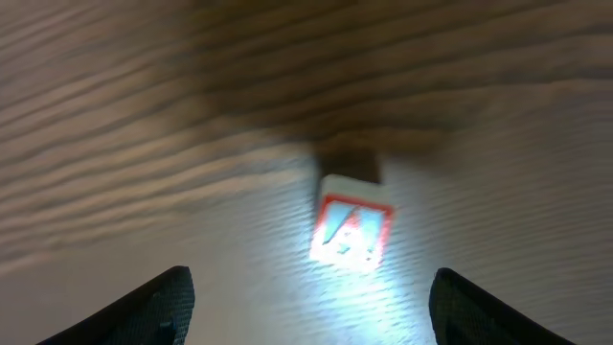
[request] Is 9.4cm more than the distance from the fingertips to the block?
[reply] Yes.
